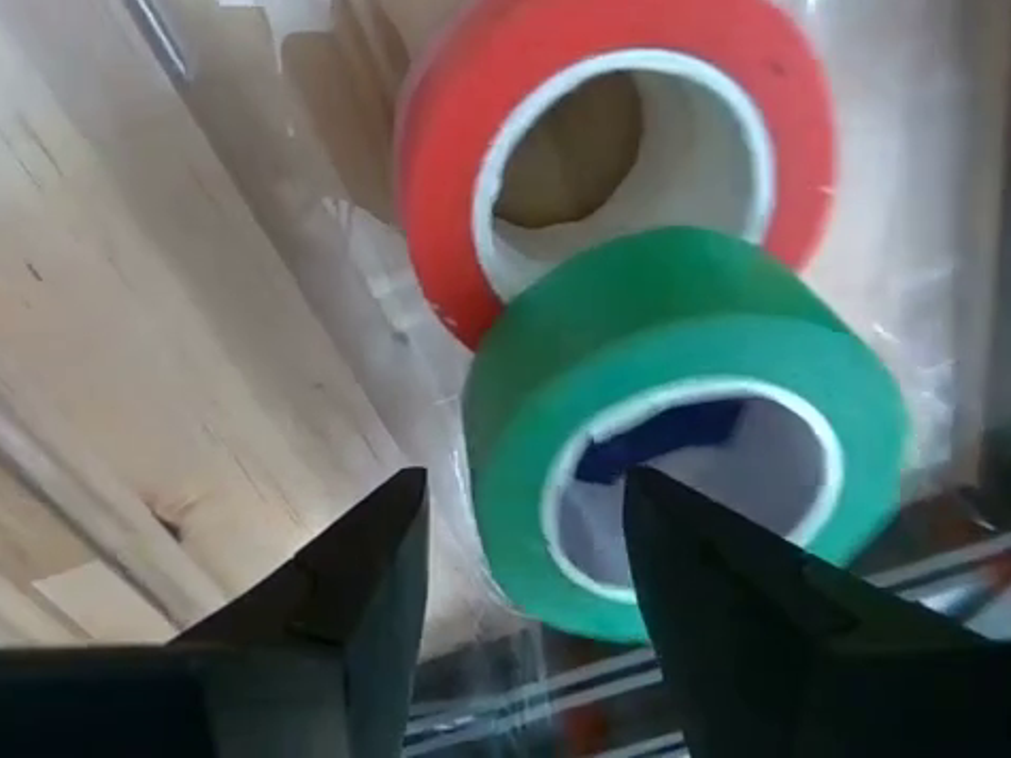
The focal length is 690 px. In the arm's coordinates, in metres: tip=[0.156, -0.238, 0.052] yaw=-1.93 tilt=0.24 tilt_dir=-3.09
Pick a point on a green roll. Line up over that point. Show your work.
Green roll: at (682, 426)
Where the gripper would land: (535, 492)
Gap right in the picture ≈ 0.023 m
Gap up in the picture ≈ 0.010 m
Picture right, in the arm's axes = (cos(yaw), sin(yaw)) = (cos(-1.93), sin(-1.93)) = (-0.352, -0.936)
Picture up, in the arm's axes = (-sin(yaw), cos(yaw)) = (0.936, -0.352)
Move = gap right * picture right + gap up * picture up = 0.023 * (-0.352, -0.936) + 0.010 * (0.936, -0.352) = (0.001, -0.025) m
Goal = tip + move = (0.156, -0.238) + (0.001, -0.025) = (0.157, -0.263) m
Length of the move = sqrt(0.001^2 + (-0.025)^2) = 0.025 m
Lined up to begin with (within 0.02 m)? 0.025 >= 0.02, so no
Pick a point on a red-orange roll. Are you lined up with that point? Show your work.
Red-orange roll: at (631, 120)
Where the gripper would land: (535, 492)
Gap right in the picture ≈ 0.026 m
Gap up in the picture ≈ 0.044 m
Picture right, in the arm's axes = (cos(yaw), sin(yaw)) = (cos(-1.93), sin(-1.93)) = (-0.352, -0.936)
Picture up, in the arm's axes = (-sin(yaw), cos(yaw)) = (0.936, -0.352)
Move = gap right * picture right + gap up * picture up = 0.026 * (-0.352, -0.936) + 0.044 * (0.936, -0.352) = (0.032, -0.040) m
Goal = tip + move = (0.156, -0.238) + (0.032, -0.040) = (0.188, -0.278) m
Length of the move = sqrt(0.032^2 + (-0.040)^2) = 0.051 m
Lined up (within 0.02 m)? 0.051 >= 0.02, so no
